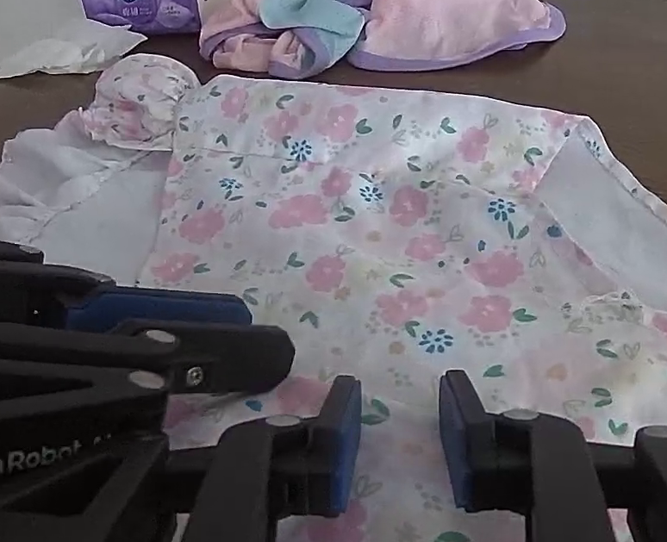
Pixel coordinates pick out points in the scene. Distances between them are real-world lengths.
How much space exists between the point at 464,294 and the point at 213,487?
0.144 metres

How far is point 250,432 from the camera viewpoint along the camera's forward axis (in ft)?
0.308

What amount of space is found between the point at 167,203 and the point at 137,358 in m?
0.151

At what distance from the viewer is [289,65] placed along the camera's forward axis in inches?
15.31

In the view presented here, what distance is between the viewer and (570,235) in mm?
217

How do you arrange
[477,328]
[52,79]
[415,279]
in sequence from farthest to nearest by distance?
[52,79], [415,279], [477,328]

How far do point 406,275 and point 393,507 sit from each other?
0.302ft

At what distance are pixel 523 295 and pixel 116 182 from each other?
194mm

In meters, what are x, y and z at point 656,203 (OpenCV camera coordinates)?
(0.126, -0.026, 0.230)

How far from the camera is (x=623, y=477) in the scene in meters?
0.084

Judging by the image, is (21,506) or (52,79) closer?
(21,506)

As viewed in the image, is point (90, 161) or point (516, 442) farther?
point (90, 161)

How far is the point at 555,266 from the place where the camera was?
209mm

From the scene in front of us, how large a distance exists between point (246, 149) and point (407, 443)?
170 millimetres

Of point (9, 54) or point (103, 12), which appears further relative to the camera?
point (9, 54)

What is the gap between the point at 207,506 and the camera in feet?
0.238

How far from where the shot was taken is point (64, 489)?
8.0 cm

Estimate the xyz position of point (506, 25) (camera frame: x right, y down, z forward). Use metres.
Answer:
(0.118, -0.170, 0.412)

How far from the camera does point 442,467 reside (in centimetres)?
15.1

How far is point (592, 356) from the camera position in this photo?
17.8 cm

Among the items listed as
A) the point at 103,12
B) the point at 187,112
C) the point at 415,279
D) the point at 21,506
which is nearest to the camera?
the point at 21,506

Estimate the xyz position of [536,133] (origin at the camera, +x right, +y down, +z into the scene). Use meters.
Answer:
(0.085, -0.058, 0.259)

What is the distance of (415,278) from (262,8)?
0.278m
